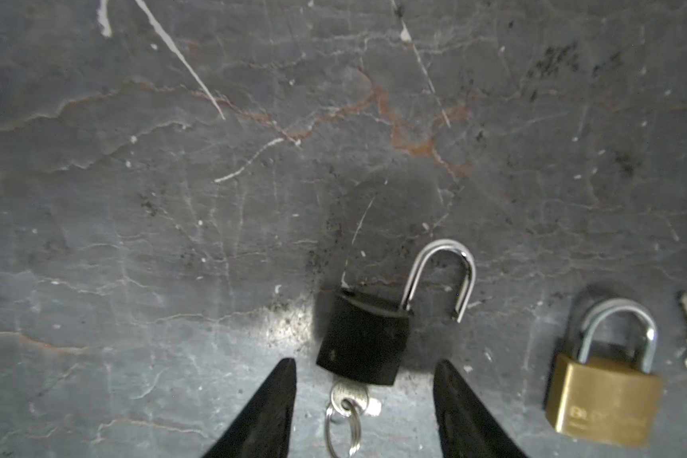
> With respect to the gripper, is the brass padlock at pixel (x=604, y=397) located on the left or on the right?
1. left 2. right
2. right
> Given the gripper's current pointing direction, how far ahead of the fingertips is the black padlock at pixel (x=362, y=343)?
7 millimeters
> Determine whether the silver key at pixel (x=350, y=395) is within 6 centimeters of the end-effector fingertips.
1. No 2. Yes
2. Yes
